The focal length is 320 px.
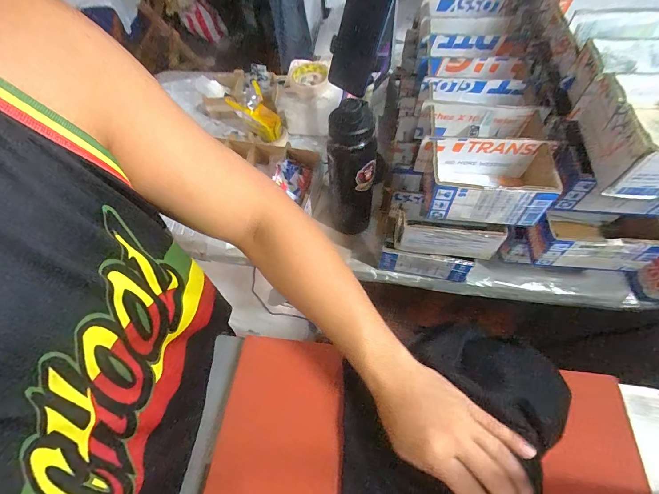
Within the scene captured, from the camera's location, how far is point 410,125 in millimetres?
610

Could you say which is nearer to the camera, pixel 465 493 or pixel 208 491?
pixel 465 493

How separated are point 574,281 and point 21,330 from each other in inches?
28.59

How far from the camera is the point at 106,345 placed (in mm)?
205

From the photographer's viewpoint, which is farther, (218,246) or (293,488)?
(218,246)

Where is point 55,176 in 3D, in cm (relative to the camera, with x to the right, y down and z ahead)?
(-14.2, -3.7, 16.8)

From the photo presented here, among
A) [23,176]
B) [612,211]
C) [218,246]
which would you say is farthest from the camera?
[218,246]

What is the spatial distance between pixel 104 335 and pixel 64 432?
5.8cm

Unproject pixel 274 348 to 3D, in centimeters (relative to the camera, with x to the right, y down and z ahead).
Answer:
(-7.2, 13.2, 42.4)

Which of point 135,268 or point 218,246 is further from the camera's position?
point 218,246

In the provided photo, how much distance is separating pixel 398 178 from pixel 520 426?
0.387 m

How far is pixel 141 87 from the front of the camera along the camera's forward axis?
22.0 cm

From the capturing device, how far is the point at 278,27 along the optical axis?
62.01 inches

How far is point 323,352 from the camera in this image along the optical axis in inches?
16.16

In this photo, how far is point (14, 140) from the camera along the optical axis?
155 millimetres

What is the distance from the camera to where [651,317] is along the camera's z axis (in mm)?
572

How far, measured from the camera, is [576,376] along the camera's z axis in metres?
0.380

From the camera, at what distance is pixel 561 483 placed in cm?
34.5

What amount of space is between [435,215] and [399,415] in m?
0.268

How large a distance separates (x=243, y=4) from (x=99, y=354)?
2783 millimetres

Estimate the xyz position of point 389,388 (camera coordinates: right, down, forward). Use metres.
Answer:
(0.059, 0.140, 0.318)

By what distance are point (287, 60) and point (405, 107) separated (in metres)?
1.271

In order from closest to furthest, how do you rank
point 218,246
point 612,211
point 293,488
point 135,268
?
point 135,268 → point 293,488 → point 612,211 → point 218,246
